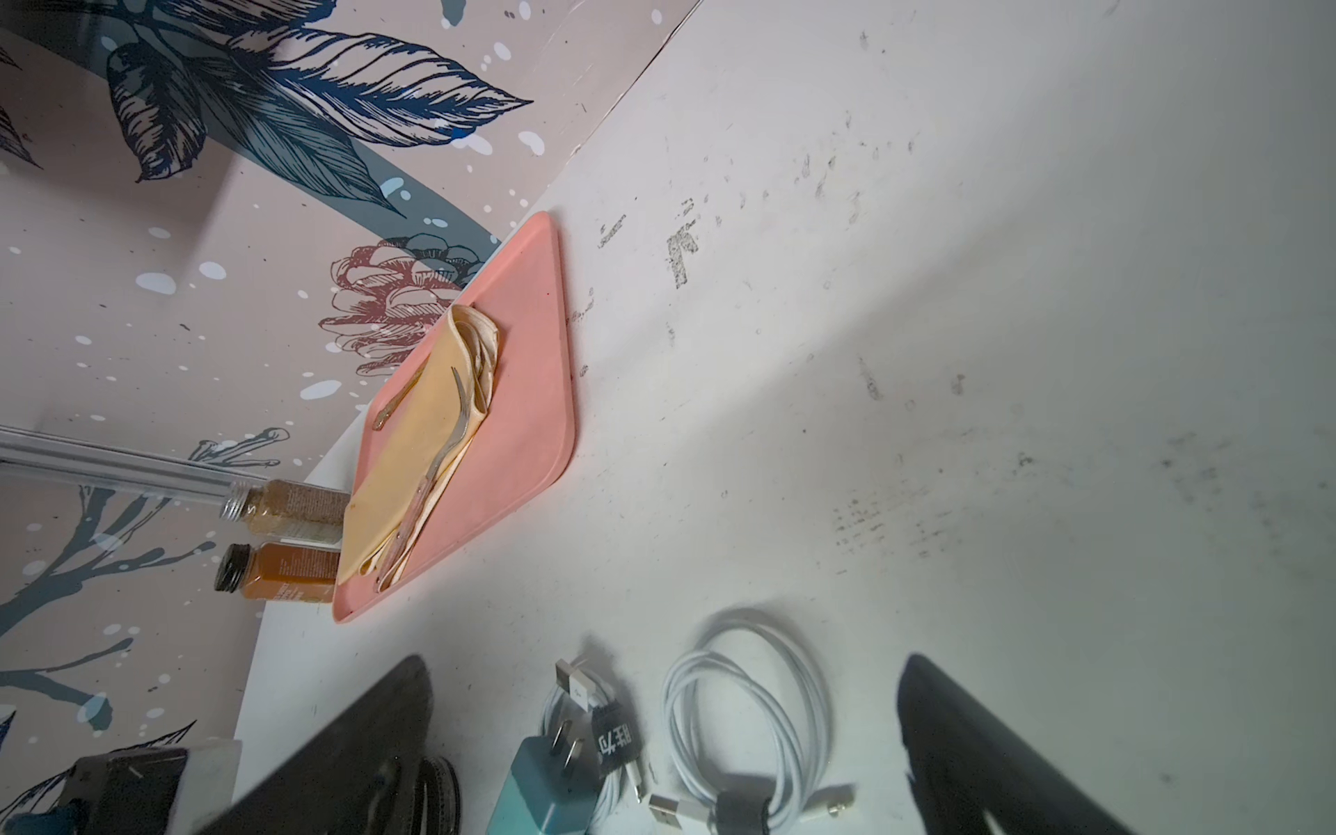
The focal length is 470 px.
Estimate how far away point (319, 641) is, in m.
0.525
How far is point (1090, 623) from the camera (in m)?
0.138
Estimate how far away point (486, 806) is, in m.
0.279
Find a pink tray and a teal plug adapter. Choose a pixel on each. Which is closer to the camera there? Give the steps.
Pink tray: at (517, 456), depth: about 36.3 cm
Teal plug adapter: at (550, 792), depth: about 20.9 cm
Comparison: 20.9 < 36.3
Closer to the camera: teal plug adapter
